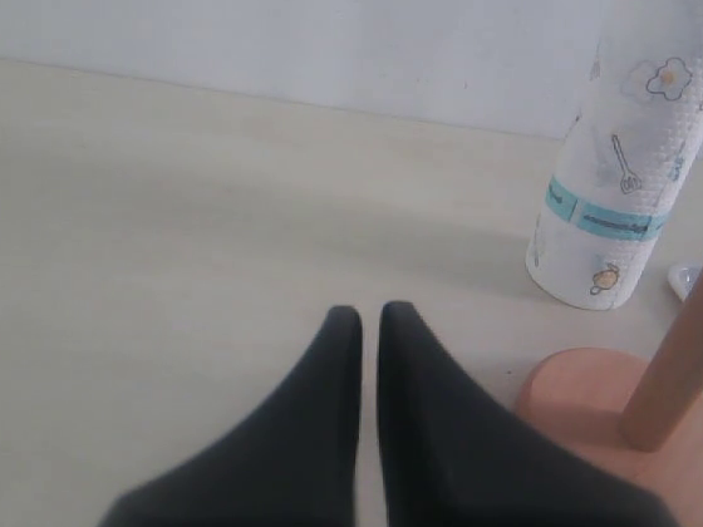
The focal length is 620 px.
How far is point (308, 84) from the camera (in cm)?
65.7
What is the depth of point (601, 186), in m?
0.404
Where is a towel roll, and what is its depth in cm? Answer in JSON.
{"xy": [638, 138], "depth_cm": 38.1}
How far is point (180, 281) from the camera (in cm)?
40.4
